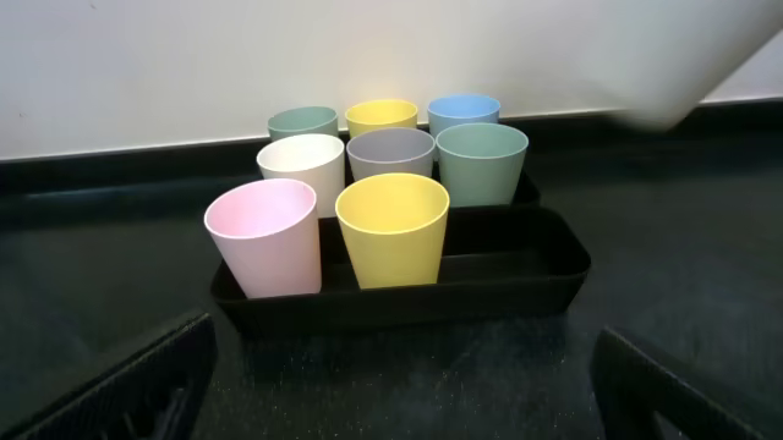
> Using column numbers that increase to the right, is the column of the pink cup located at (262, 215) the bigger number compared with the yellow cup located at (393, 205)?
no
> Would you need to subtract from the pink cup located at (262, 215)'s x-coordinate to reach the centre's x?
no
